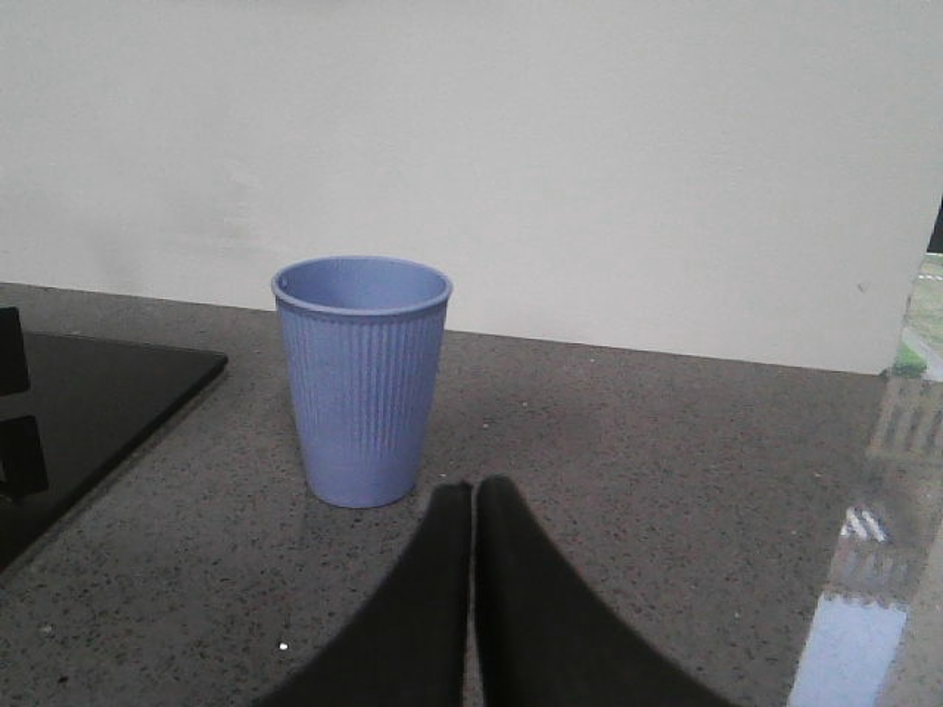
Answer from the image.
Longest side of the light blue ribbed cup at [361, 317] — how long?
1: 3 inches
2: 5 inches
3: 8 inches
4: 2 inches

2

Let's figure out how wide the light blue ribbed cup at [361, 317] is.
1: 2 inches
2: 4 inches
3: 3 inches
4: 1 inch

3

